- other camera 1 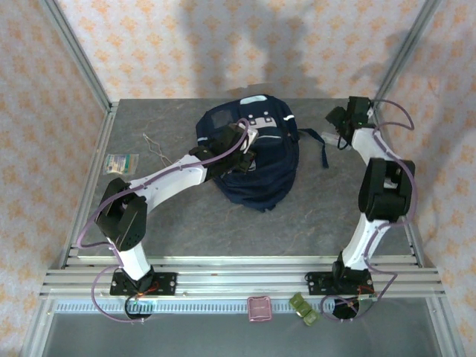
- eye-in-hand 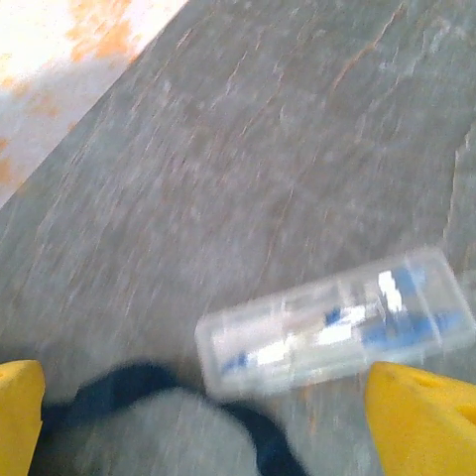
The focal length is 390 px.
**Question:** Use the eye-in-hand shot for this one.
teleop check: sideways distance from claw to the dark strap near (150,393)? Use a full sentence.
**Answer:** In the left-right direction, the dark strap near (150,393) is displaced from the claw by 3.1 cm left.

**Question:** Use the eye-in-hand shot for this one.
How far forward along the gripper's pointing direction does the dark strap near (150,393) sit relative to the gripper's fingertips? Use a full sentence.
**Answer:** The along-axis distance from the fingertips to the dark strap near (150,393) works out to 9.3 cm.

